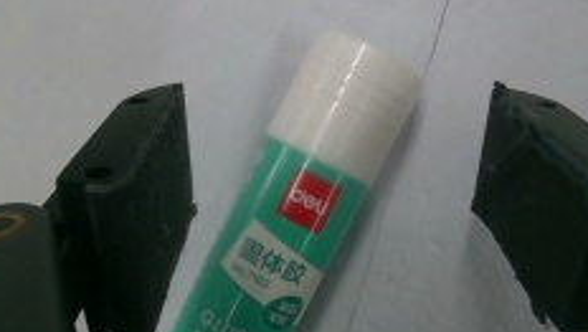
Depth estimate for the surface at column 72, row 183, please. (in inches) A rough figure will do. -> 3 in
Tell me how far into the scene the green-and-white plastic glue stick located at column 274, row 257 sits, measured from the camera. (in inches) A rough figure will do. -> 4 in
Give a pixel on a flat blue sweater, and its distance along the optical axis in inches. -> I can't spot any flat blue sweater.
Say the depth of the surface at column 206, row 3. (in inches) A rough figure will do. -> 5 in
